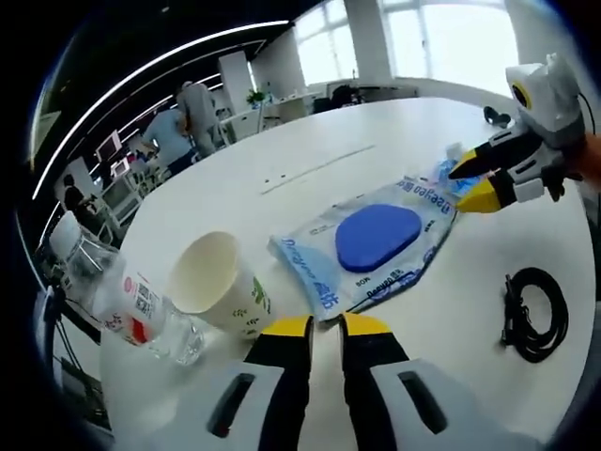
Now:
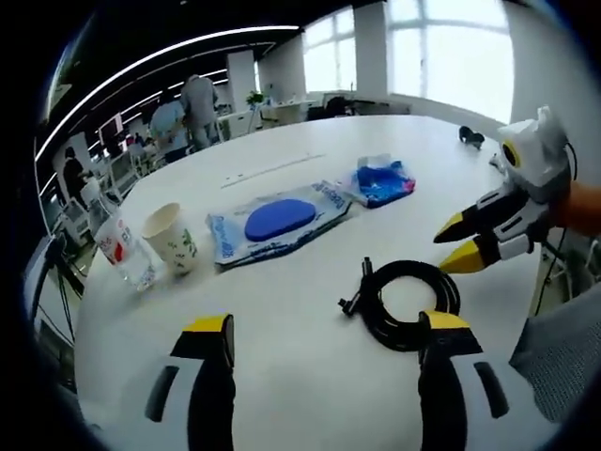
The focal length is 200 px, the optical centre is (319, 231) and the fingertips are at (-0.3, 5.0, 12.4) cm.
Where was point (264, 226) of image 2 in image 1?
[368, 249]
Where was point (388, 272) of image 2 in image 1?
[518, 284]
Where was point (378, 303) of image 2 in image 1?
[527, 323]
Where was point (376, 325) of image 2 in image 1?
[526, 344]
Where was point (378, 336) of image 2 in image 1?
[531, 356]
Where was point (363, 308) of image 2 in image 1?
[515, 332]
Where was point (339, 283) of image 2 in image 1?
[486, 310]
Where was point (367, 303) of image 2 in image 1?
[518, 326]
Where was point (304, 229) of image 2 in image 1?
[422, 246]
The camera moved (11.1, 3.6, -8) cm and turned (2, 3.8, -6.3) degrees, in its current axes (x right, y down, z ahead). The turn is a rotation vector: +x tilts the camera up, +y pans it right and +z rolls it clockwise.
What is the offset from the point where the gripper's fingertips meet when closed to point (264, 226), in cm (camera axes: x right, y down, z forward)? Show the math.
Match in image 1: (368, 249)
Lens distortion: small
Corrected for the turn = (368, 249) rotated by (-2, -3.8, 6.3) degrees = (352, 260)
Shift in x = 352 - 264 = 88 px
Pixels from centre = 352 - 319 = 33 px
Depth = (focal length · move right - pixels from centre · move ahead) / shift = (200 · 11.1 - 33 · (-8)) / 88 = (2220 - (-264)) / 88 = 2484 / 88 = 28.2 cm
Right of the camera ≈ -8.0 cm
Down from the camera ≈ -0.7 cm
From the fingertips = (right, down, depth) - fingertips = (-8.0, -0.7, 28.2) - (-0.3, 5.0, 12.4) = (-7.7, -5.7, 15.8) cm
If I closed now, would that point be between the fingertips? no
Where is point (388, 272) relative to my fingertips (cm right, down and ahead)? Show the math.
Match in image 1: (518, 284)
Lens distortion: too large to triangulate
Depth ≈ 21.0 cm
Right of the camera ≈ 7.7 cm
Down from the camera ≈ 4.5 cm
From the fingertips = (right, down, depth) - fingertips = (7.7, 4.5, 21.0) - (-0.3, 5.0, 12.4) = (8.0, -0.5, 8.6) cm
If I closed now, would that point be between the fingertips? no
